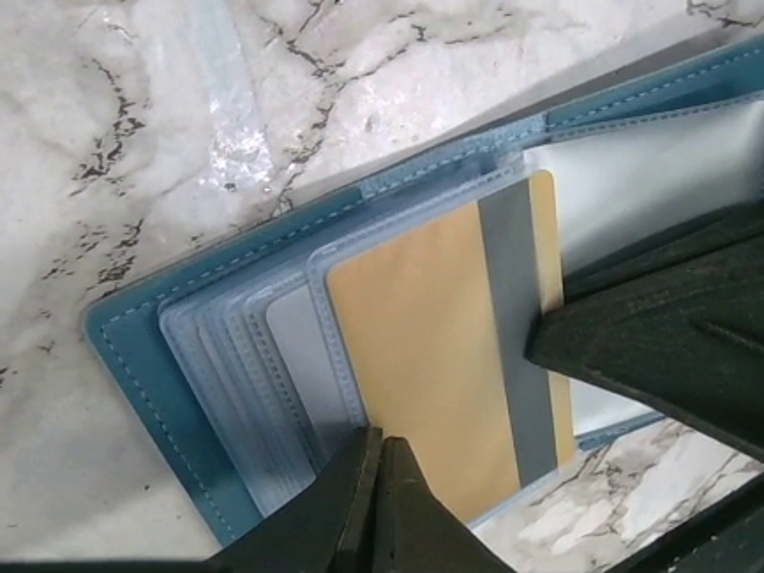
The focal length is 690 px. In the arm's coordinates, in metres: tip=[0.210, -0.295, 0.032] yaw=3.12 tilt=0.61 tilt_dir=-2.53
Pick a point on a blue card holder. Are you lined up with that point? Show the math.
Blue card holder: pixel (124, 332)
Spot straight below the gripper: (337, 410)
Error right in the image ≈ -0.043 m
Error up in the image ≈ 0.033 m
Image right, in the arm's axes = (cos(yaw), sin(yaw)) = (cos(3.12), sin(3.12)) = (-1.000, 0.022)
Image up, in the arm's axes = (-sin(yaw), cos(yaw)) = (-0.022, -1.000)
Move = error right * image right + error up * image up = -0.043 * (-1.000, 0.022) + 0.033 * (-0.022, -1.000) = (0.042, -0.034) m
Goal = tip + move = (0.210, -0.295) + (0.042, -0.034) = (0.252, -0.329) m
Length of the move = sqrt(0.042^2 + (-0.034)^2) = 0.054 m
Lined up (within 0.02 m)? 0.054 >= 0.02, so no
